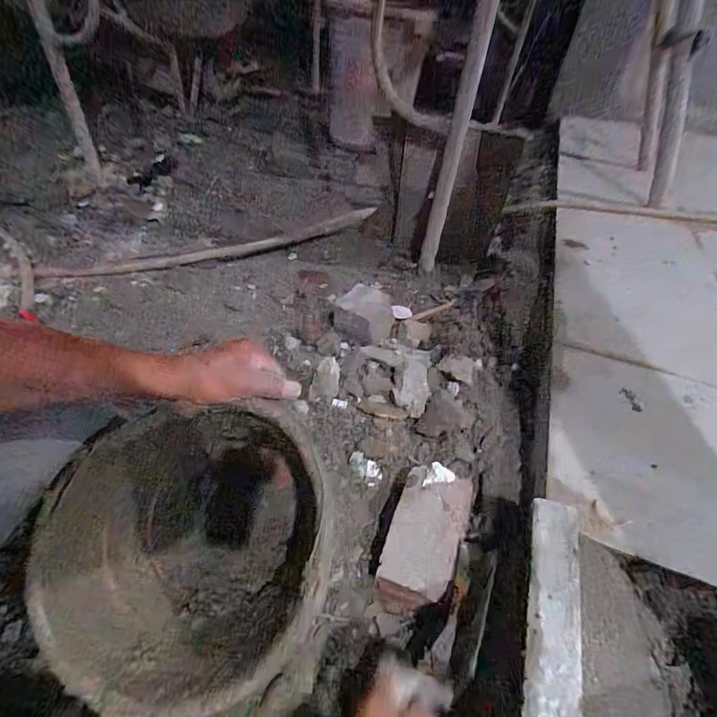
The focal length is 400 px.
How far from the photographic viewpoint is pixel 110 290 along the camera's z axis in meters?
1.03

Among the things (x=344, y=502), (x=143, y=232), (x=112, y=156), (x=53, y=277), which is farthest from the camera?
(x=112, y=156)

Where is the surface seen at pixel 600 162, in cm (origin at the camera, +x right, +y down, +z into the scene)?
(103.8, -84.1, 172.7)

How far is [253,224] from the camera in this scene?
1.50 metres

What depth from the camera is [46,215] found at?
122.9 cm

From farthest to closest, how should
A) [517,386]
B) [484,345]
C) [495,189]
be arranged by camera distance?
[495,189], [484,345], [517,386]

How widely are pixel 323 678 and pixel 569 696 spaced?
258 millimetres

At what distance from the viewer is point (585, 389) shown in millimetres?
712

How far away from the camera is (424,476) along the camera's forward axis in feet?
2.03

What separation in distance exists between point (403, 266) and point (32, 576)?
1051mm

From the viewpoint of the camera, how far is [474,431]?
740 mm

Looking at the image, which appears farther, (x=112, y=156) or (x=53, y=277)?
(x=112, y=156)

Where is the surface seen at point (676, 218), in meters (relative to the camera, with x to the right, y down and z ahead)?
(1.029, -0.454, 1.303)

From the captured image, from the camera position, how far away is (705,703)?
15.98 inches

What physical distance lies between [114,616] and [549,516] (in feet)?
1.61

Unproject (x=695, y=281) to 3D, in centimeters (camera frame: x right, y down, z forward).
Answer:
(89.4, -20.5, 106.7)

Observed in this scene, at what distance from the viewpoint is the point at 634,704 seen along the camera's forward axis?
15.43 inches

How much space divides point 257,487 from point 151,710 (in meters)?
0.25

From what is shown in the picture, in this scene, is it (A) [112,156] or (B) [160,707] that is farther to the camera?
(A) [112,156]

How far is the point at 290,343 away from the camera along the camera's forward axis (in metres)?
0.94

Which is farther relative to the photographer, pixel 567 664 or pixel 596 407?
pixel 596 407

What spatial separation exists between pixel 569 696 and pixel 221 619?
356mm

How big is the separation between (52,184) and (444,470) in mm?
1455
